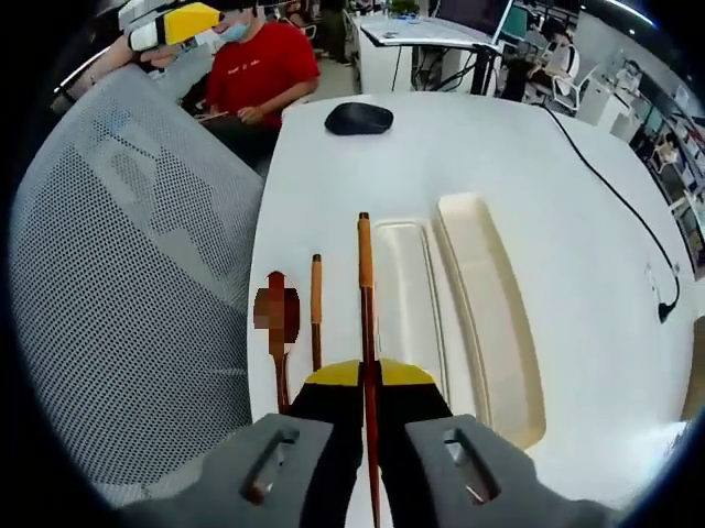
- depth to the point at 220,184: 21.4 centimeters
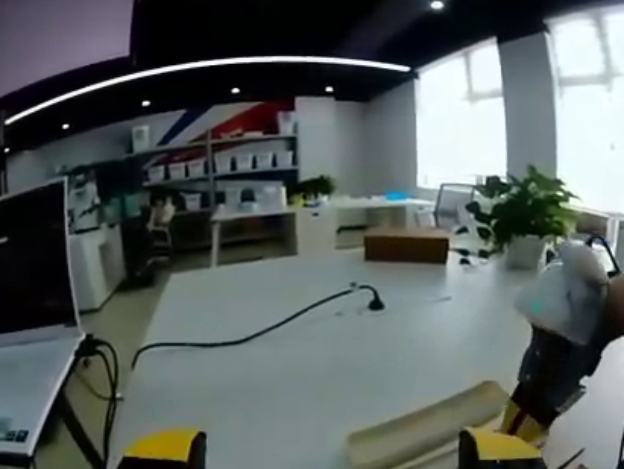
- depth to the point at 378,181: 629.3 centimeters
